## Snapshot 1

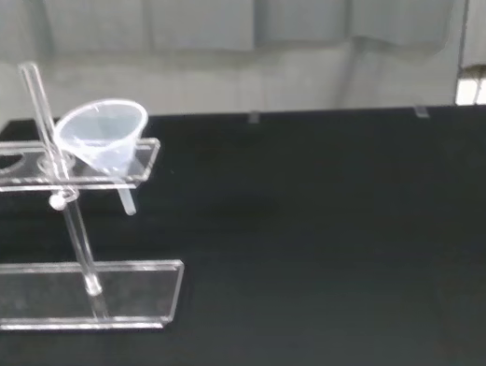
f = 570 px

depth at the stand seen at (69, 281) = 0.7m
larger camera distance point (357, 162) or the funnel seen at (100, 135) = point (357, 162)
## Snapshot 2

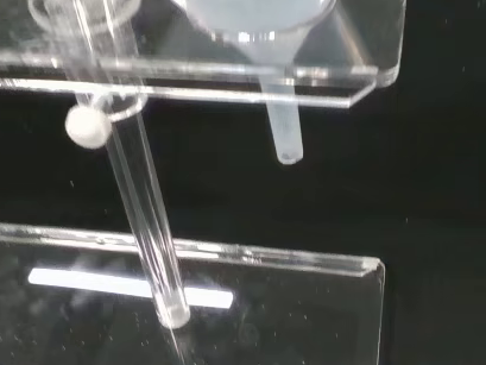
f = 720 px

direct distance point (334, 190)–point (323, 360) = 0.1m
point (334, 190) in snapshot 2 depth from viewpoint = 0.4m
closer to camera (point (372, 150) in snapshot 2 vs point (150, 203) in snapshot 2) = point (150, 203) in snapshot 2
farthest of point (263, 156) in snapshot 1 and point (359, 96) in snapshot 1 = point (359, 96) in snapshot 1
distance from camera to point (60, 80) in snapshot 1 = 1.5m
